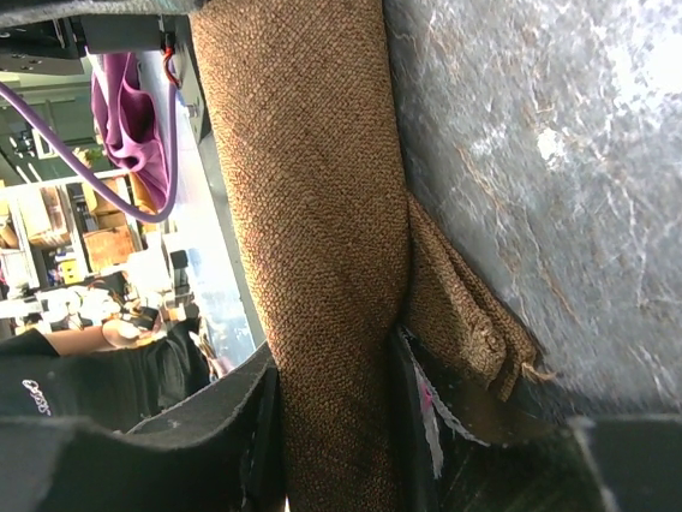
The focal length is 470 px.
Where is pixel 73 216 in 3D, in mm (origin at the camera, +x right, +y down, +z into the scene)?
(-2030, -295, 3592)

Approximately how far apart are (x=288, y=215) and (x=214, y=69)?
0.039m

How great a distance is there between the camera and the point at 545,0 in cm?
7.6

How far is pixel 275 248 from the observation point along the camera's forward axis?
0.109m

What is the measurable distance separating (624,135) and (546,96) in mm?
16

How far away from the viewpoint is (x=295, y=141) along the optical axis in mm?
106

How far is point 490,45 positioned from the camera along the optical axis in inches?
3.51

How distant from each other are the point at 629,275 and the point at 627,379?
0.061 ft

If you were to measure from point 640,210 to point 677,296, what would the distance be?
14mm

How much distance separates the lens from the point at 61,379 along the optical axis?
903mm

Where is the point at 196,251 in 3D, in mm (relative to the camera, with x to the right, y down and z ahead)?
(-187, -5, 612)

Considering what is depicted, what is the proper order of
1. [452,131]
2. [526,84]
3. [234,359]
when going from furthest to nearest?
1. [234,359]
2. [452,131]
3. [526,84]

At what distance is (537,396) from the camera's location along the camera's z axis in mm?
100

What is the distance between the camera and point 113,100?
25.86 inches

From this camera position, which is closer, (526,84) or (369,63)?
(526,84)

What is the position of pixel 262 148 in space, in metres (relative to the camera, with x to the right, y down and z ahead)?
(-0.018, -0.024, 0.107)

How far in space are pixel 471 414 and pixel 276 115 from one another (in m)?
0.074

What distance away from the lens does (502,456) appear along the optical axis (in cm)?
4.6

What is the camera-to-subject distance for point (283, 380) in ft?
0.367

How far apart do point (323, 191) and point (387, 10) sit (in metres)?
0.049

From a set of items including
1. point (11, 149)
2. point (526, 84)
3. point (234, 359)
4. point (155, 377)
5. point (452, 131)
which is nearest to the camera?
point (526, 84)

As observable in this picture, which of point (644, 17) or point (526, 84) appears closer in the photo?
point (644, 17)

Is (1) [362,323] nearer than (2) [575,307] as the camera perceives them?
No
